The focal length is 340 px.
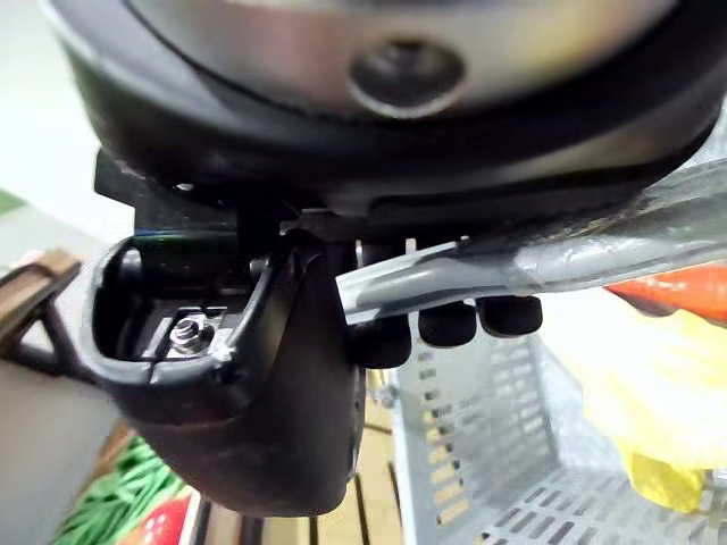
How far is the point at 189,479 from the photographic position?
0.068 metres

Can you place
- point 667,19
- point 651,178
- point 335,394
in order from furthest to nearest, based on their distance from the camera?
1. point 335,394
2. point 651,178
3. point 667,19

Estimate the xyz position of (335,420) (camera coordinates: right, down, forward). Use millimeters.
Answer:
(-8, 34, 82)

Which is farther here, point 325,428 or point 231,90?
point 325,428

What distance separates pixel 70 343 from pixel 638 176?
4.756ft

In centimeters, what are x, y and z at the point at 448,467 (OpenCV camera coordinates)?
(5.9, 14.4, 26.0)

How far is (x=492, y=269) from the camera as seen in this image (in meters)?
0.079

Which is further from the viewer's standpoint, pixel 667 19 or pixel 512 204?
pixel 512 204

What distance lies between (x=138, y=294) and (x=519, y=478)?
29.6cm

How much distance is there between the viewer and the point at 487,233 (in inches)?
3.15

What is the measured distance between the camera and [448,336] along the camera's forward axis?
12.2 centimetres

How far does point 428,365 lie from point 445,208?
0.232 metres

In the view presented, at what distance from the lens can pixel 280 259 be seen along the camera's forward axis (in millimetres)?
63

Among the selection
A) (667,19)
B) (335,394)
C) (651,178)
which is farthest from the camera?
(335,394)

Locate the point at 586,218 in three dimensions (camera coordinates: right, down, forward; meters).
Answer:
(0.043, -0.012, 0.068)

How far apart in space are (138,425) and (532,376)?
0.335 meters

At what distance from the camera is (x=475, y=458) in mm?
271

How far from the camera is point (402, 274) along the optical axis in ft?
0.309

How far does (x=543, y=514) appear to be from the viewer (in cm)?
23.3

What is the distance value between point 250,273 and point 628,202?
0.071 metres

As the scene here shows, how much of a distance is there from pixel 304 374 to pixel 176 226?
0.118 feet

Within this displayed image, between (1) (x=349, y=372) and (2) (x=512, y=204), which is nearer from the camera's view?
(2) (x=512, y=204)

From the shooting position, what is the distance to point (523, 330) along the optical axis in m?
0.123
